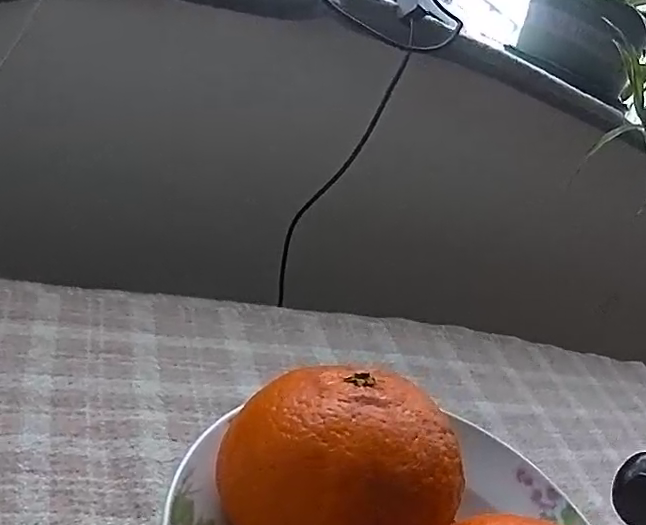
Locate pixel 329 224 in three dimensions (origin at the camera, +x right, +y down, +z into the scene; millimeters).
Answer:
(5, -30, 482)

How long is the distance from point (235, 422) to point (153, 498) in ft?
0.191

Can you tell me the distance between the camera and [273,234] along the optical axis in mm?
466

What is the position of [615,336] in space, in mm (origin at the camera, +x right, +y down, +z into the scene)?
(355, 70, 686)

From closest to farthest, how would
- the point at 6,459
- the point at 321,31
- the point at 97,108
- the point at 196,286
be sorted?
the point at 6,459
the point at 97,108
the point at 321,31
the point at 196,286

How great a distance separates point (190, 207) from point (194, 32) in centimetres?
12.6

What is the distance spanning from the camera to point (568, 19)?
551 millimetres

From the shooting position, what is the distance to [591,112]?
0.528 m

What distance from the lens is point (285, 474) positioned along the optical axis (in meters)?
0.152

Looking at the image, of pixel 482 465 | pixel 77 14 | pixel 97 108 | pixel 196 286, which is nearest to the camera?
pixel 482 465

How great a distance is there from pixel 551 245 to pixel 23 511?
526mm

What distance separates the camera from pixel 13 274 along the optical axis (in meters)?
0.406

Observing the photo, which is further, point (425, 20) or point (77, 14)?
point (425, 20)

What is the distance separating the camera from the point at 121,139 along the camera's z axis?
0.397 m

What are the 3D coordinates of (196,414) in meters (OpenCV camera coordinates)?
(-0.054, 0.064, 0.254)

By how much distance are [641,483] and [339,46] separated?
344 mm

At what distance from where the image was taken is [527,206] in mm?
545

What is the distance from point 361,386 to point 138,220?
0.296 meters

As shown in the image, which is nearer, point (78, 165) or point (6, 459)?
point (6, 459)

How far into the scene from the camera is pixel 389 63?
442 mm

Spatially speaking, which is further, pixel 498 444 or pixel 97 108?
pixel 97 108

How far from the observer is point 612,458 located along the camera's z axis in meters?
0.349

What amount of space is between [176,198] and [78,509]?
0.275 meters
